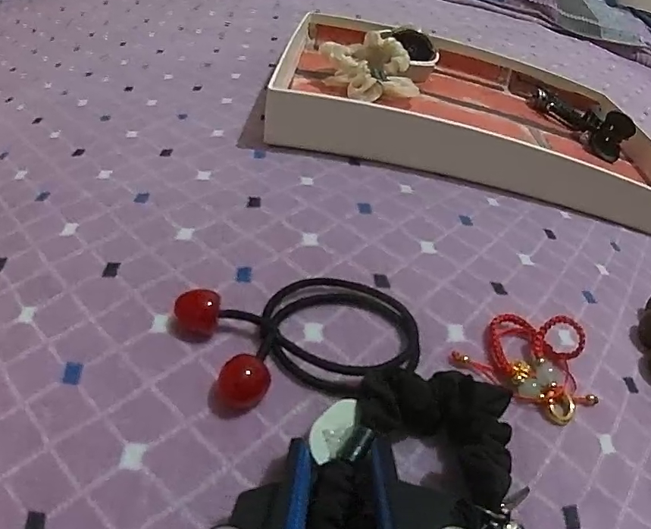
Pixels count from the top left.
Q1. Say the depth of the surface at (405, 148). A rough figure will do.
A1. About 25 cm

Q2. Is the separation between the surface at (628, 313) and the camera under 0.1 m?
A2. No

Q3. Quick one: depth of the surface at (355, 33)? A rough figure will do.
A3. About 42 cm

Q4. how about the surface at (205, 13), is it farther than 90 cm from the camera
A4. No

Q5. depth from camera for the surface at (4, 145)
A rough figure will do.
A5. About 24 cm

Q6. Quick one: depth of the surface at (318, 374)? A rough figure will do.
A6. About 15 cm

